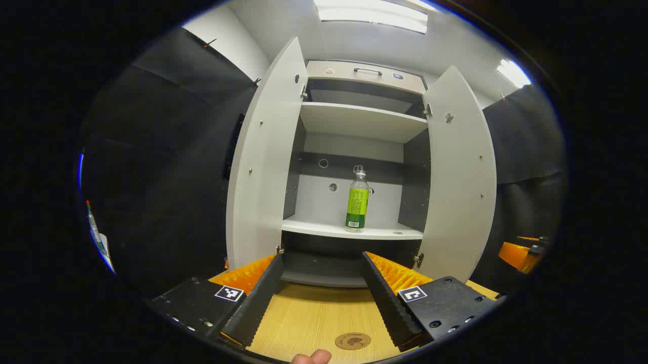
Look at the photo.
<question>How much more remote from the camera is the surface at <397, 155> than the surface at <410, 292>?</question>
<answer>around 25 inches</answer>
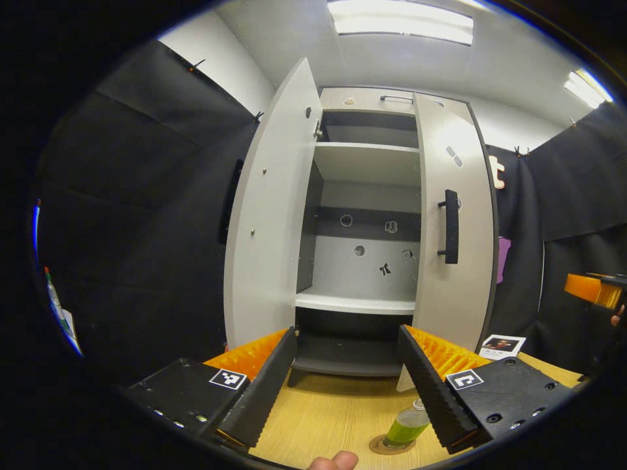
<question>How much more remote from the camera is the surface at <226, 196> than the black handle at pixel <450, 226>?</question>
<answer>around 30 inches</answer>
